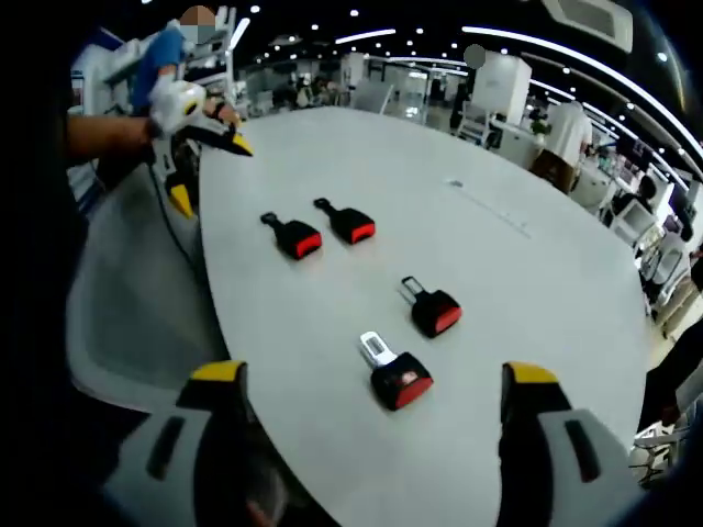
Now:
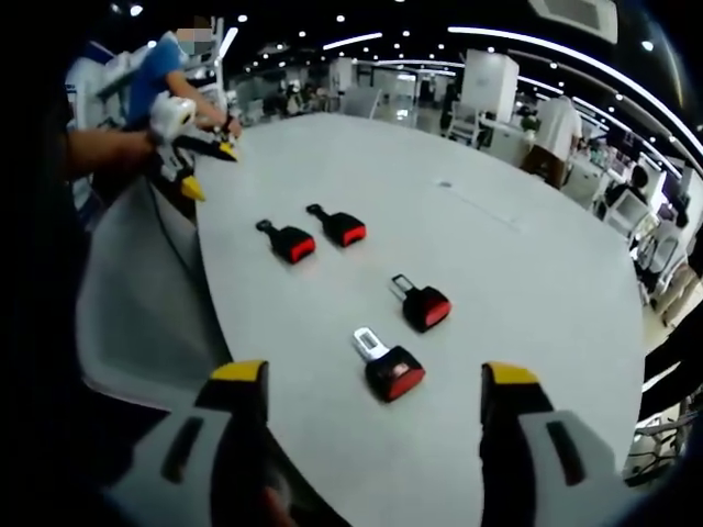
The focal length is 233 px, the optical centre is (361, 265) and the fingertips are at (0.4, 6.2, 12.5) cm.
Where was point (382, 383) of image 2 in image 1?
[388, 391]
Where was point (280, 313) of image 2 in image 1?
[283, 312]
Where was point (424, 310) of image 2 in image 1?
[434, 315]
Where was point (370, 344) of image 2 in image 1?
[377, 349]
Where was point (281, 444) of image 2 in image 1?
[276, 446]
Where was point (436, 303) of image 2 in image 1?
[446, 308]
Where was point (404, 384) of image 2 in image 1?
[412, 393]
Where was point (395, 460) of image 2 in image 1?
[400, 470]
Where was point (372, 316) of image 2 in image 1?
[380, 320]
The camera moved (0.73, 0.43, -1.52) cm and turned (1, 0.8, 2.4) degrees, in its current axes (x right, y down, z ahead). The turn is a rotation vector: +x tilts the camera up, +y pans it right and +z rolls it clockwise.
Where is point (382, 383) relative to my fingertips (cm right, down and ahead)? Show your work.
Match in image 1: (388, 391)
Lens distortion: too large to triangulate
Depth by eye ≈ 20.8 cm
Right of the camera ≈ 2.1 cm
Down from the camera ≈ 11.6 cm
From the fingertips = (right, down, depth) - fingertips = (2.1, 11.6, 20.8) - (0.4, 6.2, 12.5) = (1.7, 5.4, 8.3) cm
Would closing now pinch that exact spot? no
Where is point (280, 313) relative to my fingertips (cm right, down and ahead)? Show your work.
Match in image 1: (283, 312)
Lens distortion: small
Without the rotation = (283, 312) rotated by (-1, -0.8, -2.4) degrees = (281, 320)
Disparity in y = 320 - 313 = 7 px, too small to triangulate
Depth by eye ≈ 29.0 cm
Right of the camera ≈ -10.6 cm
Down from the camera ≈ 6.3 cm
From the fingertips = (right, down, depth) - fingertips = (-10.6, 6.3, 29.0) - (0.4, 6.2, 12.5) = (-11.0, 0.1, 16.5) cm
Would closing now pinch that exact spot? no
